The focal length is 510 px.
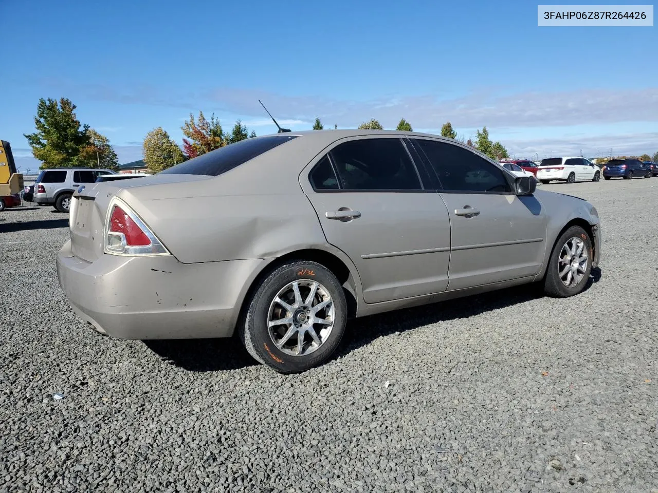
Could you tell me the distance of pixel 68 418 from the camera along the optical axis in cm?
275

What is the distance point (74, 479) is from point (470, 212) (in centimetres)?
319

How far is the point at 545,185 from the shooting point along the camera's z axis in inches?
1315

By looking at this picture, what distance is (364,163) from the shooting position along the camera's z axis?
381 centimetres

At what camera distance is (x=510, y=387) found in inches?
121

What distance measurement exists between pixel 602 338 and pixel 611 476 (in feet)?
6.12

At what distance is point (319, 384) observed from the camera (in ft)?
10.4

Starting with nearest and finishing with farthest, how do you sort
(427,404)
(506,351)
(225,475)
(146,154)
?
1. (225,475)
2. (427,404)
3. (506,351)
4. (146,154)

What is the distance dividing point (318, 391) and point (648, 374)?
2070 mm

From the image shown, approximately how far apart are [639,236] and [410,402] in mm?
7748

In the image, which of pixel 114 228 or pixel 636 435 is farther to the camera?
pixel 114 228

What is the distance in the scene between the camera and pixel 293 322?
3279mm

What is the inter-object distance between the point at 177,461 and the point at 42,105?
45.2 meters

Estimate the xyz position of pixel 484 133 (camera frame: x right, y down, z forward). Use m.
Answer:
(19.09, -13.91, 62.75)

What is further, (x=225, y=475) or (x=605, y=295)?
(x=605, y=295)

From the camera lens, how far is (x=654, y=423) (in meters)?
2.62

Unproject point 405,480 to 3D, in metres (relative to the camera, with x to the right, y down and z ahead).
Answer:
(0.33, 1.02, 2.22)

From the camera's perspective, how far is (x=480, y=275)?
423 centimetres

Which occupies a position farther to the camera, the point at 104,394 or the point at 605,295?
the point at 605,295

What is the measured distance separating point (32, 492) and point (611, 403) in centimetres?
290

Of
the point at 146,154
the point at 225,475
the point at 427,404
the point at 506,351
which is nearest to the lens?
the point at 225,475

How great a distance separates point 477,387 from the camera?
121 inches

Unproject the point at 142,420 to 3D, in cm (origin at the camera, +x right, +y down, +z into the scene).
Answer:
(-100, 93, 273)
